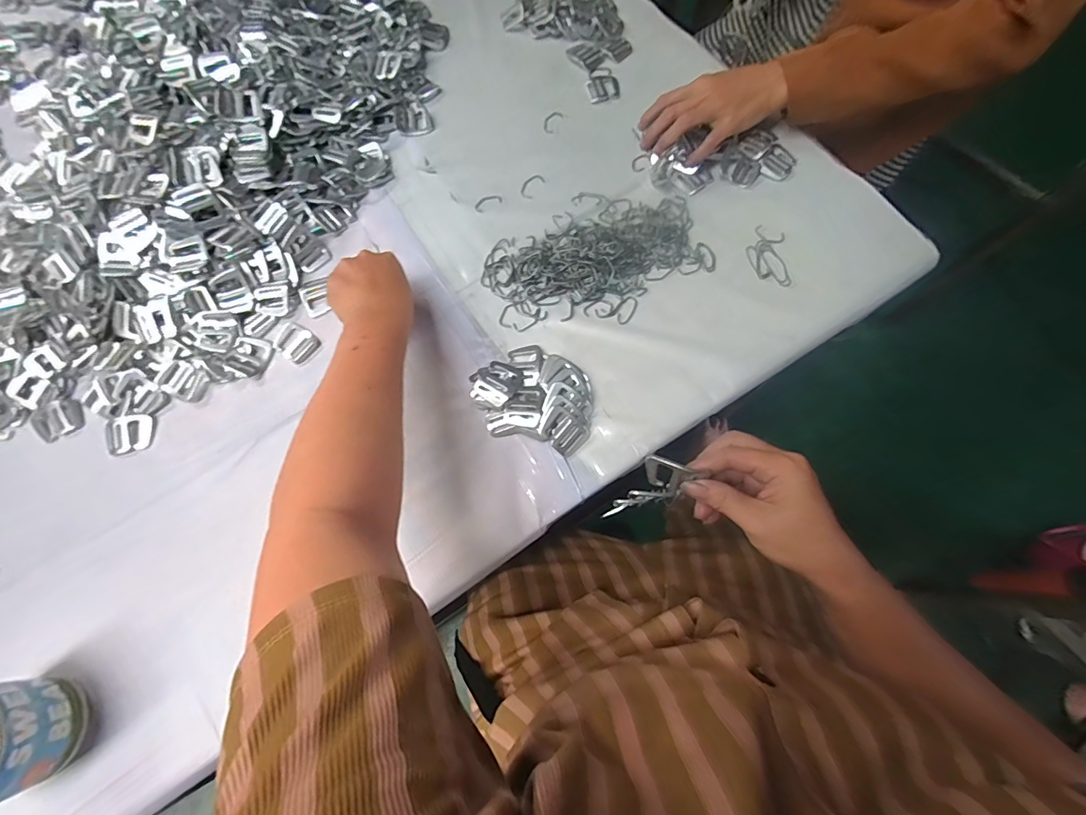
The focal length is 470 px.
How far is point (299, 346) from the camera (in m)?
0.499
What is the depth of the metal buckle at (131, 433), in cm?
47.2
